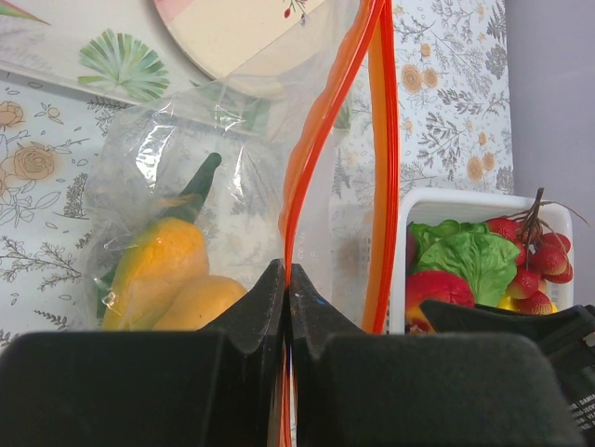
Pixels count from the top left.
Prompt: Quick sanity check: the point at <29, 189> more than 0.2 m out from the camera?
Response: yes

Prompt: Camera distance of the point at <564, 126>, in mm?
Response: Approximately 594 mm.

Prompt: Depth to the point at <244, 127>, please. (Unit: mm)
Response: It's roughly 371 mm from the lens.

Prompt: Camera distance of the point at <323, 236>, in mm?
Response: About 425 mm.

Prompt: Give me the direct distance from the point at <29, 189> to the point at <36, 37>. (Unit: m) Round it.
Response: roughly 0.12 m

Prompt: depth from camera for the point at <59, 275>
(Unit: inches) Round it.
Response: 12 in.

